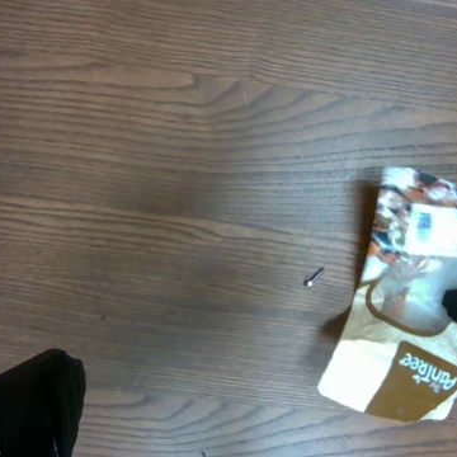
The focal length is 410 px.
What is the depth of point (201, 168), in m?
0.360
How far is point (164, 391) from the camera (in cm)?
37.0
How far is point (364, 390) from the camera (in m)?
0.335
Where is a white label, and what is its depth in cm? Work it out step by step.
Pixel: (438, 230)
Edges: (435, 254), (441, 208)
Size in pixels = √((441 - 435)² + (254 - 208)²) = 46 px
Actual size ≈ 3.7 cm
Distance from the camera = focal length · actual size / size in pixels = 410 · 3.7 / 46 = 33.0 cm
